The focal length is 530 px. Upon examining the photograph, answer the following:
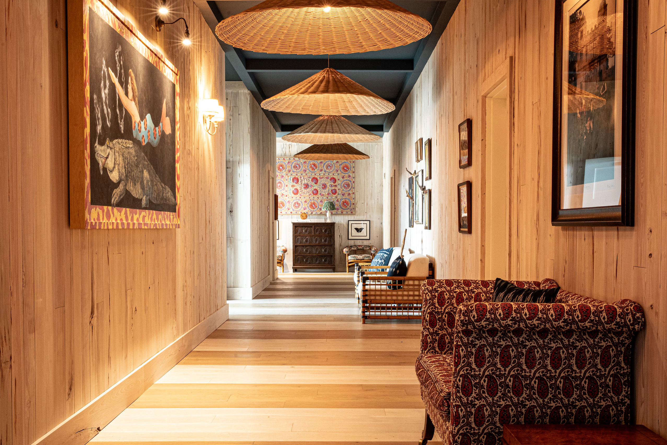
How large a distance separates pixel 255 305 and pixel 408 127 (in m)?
3.79

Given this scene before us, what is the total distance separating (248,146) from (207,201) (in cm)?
291

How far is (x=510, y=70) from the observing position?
355 cm

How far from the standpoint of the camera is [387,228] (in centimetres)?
1274

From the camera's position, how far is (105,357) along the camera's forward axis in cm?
310

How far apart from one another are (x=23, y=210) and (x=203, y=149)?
3224 millimetres

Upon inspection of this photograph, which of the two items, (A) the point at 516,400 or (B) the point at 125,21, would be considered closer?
(A) the point at 516,400

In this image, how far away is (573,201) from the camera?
2.53m

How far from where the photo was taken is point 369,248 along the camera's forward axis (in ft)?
45.6

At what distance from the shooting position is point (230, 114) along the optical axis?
27.4 ft

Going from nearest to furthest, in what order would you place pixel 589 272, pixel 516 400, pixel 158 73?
pixel 516 400 → pixel 589 272 → pixel 158 73

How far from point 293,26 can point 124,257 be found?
5.76 feet

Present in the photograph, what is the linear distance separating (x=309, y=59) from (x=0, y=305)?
19.2ft

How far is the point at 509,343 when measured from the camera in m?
1.95

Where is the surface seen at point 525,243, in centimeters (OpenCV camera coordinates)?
(121, 13, 334)

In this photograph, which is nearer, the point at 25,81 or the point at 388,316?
the point at 25,81

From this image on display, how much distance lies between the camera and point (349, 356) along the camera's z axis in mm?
4604

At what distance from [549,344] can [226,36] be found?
2257mm

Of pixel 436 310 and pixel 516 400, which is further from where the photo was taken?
pixel 436 310

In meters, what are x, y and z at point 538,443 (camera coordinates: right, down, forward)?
(0.67, 0.72, 1.73)

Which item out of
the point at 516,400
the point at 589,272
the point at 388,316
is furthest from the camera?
the point at 388,316

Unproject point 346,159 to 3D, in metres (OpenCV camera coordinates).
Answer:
(0.22, -1.07, 9.03)

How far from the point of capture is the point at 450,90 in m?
5.55
